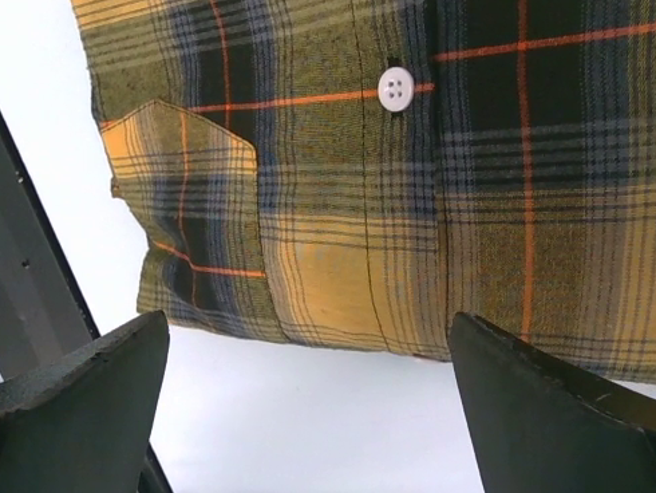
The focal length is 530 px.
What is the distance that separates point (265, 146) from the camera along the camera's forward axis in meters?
0.19

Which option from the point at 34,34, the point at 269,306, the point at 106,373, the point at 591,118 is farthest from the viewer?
the point at 34,34

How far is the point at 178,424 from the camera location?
308mm

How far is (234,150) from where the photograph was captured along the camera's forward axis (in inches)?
7.77

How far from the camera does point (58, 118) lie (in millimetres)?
288

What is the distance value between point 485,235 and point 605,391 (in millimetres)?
81

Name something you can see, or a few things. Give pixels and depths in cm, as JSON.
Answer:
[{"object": "white button", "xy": [396, 89], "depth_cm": 15.8}]

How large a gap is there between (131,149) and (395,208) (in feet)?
0.43

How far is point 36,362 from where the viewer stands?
1.189ft

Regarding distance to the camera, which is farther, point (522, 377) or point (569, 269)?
point (569, 269)

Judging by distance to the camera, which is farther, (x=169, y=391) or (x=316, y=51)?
(x=169, y=391)

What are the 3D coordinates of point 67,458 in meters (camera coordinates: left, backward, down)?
(0.045, -0.088, 0.037)

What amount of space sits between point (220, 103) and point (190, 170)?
3.2 centimetres

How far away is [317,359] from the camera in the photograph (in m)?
0.25

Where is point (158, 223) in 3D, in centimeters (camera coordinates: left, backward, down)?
(7.9, -24.1, -1.1)

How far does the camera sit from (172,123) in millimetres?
215

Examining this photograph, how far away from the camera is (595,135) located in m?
0.14

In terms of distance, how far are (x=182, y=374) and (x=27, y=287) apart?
0.14 m
